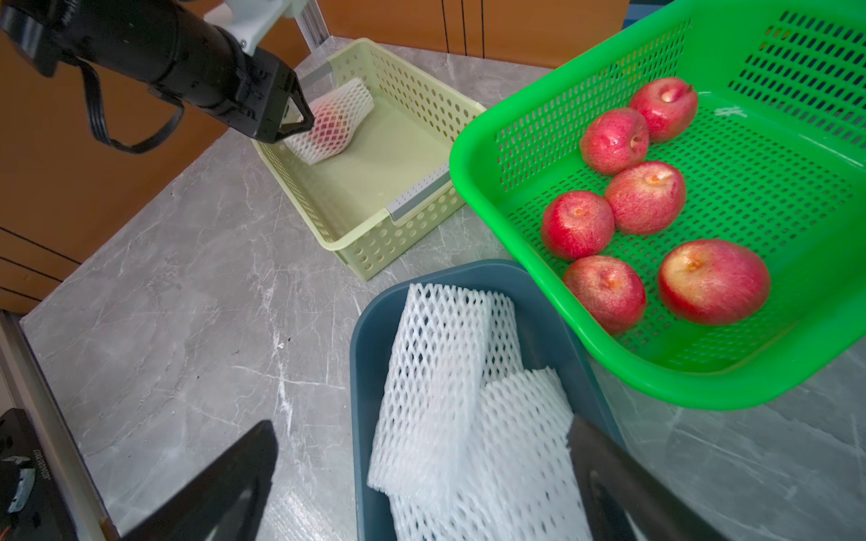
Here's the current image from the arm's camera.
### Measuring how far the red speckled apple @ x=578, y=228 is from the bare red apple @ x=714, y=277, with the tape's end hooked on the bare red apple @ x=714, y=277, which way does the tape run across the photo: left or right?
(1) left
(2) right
(1) left

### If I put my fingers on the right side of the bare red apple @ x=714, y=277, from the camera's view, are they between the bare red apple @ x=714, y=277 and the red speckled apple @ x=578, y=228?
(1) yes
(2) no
(2) no

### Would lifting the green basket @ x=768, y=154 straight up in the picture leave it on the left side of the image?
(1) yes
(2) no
(2) no

